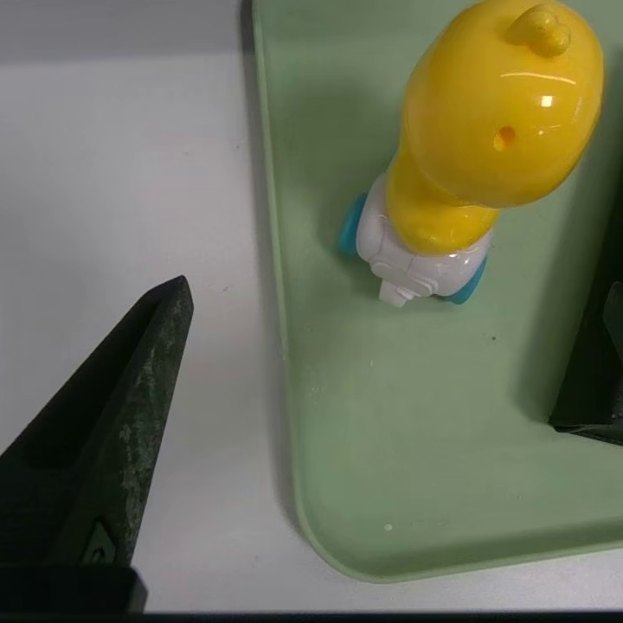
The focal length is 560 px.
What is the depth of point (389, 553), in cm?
21.4
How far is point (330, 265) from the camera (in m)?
0.23
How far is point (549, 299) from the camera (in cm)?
23.8
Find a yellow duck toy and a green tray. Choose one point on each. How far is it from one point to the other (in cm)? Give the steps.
Yellow duck toy: at (506, 80), depth ≈ 12.4 cm
Green tray: at (445, 487), depth ≈ 22.0 cm
Difference in the image plane ≈ 12.0 cm
Depth difference = 22.0 - 12.4 = 9.6 cm
Distance = √(difference in the image plane² + depth difference²) = √(12.0² + 9.6²) = 15.4 cm
